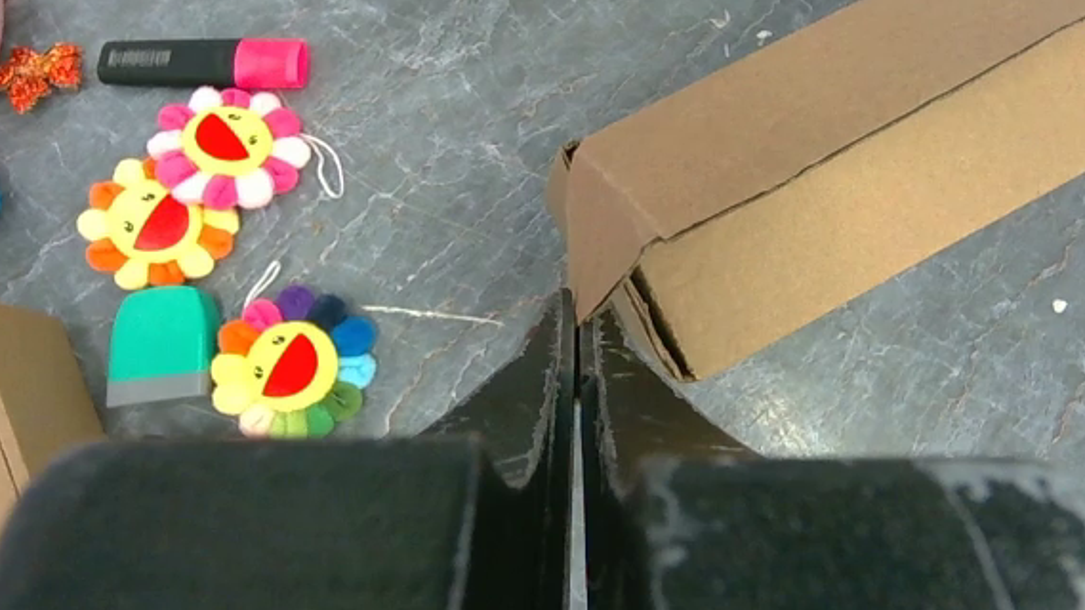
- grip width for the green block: 4.5 cm
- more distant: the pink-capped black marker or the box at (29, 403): The pink-capped black marker
